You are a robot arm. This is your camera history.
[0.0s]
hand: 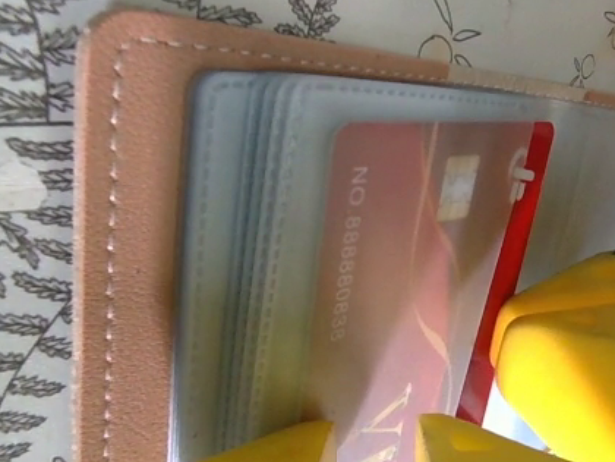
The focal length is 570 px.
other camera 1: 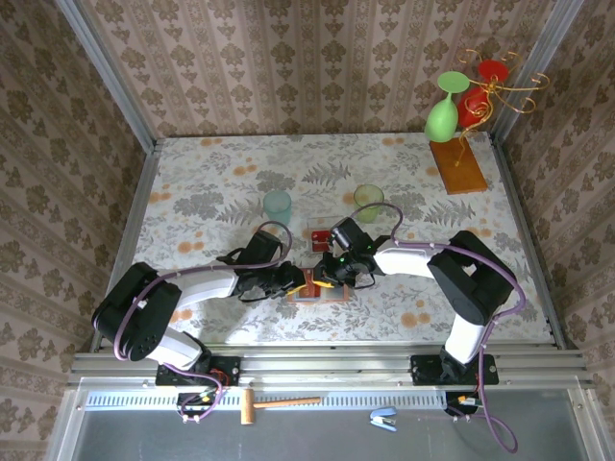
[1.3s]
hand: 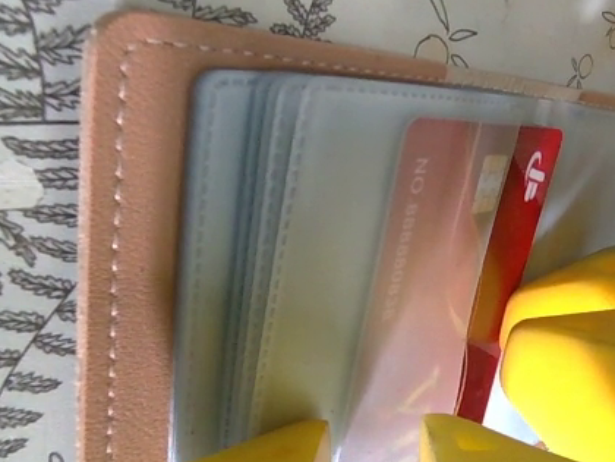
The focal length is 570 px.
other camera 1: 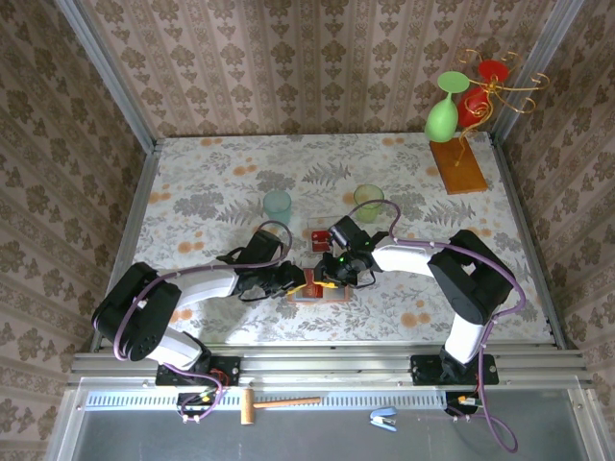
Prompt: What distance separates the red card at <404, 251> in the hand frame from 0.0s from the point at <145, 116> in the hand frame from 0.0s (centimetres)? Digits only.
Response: 4.4

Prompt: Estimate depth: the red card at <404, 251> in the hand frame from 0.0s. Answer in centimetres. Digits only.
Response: 9.0

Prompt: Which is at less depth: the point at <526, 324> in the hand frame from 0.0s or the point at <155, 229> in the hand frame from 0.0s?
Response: point at <155, 229> in the hand frame from 0.0s

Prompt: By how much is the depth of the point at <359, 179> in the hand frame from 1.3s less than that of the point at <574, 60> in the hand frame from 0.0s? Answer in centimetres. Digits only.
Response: 4.3

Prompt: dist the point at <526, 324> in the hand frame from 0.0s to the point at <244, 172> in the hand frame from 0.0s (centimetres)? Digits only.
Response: 6.2

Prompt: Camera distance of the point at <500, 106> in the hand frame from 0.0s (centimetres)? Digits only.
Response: 9.3

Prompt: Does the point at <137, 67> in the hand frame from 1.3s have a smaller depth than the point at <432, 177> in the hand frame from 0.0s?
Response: Yep

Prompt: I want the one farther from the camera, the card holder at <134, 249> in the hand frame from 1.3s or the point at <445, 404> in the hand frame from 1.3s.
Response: point at <445, 404> in the hand frame from 1.3s

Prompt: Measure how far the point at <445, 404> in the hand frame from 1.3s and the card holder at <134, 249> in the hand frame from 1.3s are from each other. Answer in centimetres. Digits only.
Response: 7.6

